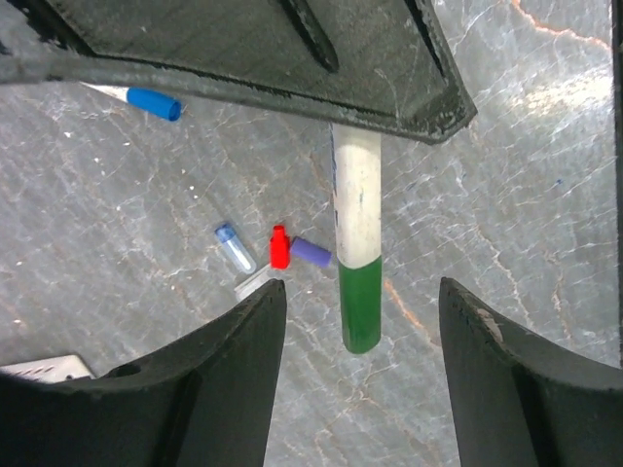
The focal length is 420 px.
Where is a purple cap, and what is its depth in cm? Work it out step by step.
Pixel: (307, 250)
Edge pixels: (292, 244), (329, 261)
Size in pixels = sqrt((329 - 292)**2 + (261 - 244)**2) = 41 px
Physical size ~ 3.1 cm
Depth = focal length * physical size / size in pixels = 420 * 3.1 / 41 = 31.8 cm
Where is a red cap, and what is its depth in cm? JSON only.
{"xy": [281, 243], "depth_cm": 31.8}
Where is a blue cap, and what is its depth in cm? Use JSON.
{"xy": [152, 101], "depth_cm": 27.7}
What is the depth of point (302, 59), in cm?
8.2
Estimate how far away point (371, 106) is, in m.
0.091
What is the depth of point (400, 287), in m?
0.328
